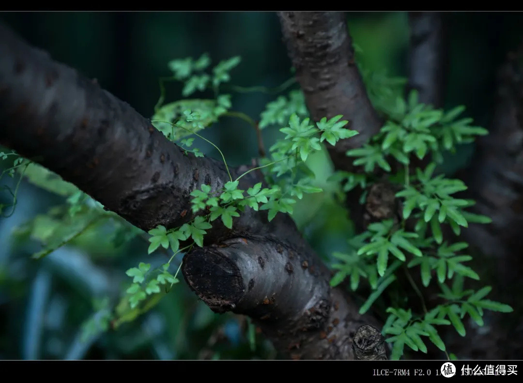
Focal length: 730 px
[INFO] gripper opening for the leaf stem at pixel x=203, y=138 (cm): 0.1
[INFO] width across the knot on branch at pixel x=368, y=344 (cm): 2.6
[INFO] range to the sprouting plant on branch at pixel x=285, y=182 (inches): 25.6
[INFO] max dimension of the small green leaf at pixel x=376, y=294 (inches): 1.8
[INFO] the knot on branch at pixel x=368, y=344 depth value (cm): 57.3
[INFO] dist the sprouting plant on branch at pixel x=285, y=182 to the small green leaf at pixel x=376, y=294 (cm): 12.7
